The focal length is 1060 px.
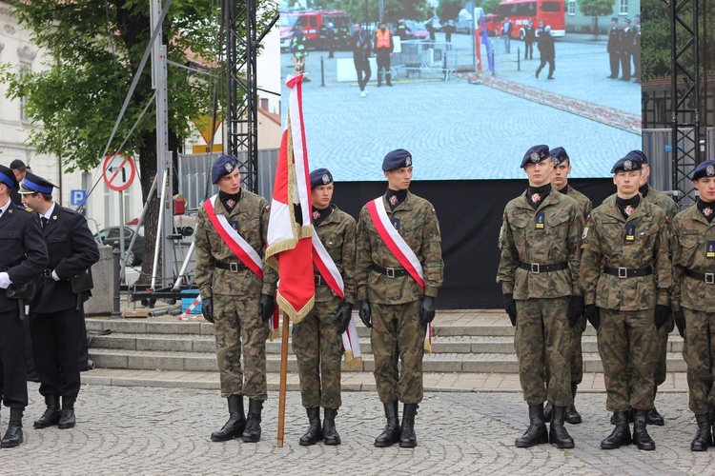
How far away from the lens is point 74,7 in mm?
23531

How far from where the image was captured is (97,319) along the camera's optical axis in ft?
43.8

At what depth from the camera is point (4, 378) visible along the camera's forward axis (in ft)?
26.6

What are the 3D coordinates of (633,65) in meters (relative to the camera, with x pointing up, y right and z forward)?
(2.26, 3.61, 13.87)

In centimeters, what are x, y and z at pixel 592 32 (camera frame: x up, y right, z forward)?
(269, 308, 1388)

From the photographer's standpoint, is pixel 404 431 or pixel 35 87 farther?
pixel 35 87

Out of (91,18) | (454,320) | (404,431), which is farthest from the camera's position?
(91,18)

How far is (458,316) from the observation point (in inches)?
542

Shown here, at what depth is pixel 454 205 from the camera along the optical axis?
47.2 feet

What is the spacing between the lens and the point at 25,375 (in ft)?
27.0

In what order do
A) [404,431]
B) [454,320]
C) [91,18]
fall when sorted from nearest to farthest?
[404,431] < [454,320] < [91,18]

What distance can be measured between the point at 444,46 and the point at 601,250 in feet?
23.5

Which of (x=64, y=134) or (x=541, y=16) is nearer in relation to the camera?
(x=541, y=16)

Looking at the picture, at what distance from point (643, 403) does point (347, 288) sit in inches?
89.5

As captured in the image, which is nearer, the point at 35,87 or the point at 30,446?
the point at 30,446

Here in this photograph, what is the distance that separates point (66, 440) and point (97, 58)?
17230mm

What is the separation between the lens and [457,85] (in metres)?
14.3

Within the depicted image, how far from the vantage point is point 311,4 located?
1461cm

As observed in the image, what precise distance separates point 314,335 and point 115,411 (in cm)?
258

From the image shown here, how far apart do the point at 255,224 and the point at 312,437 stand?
1.66m

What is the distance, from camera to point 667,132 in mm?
16672

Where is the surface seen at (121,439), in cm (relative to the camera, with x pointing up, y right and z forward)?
(-156, -182, 818)

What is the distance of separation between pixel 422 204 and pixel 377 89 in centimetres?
678
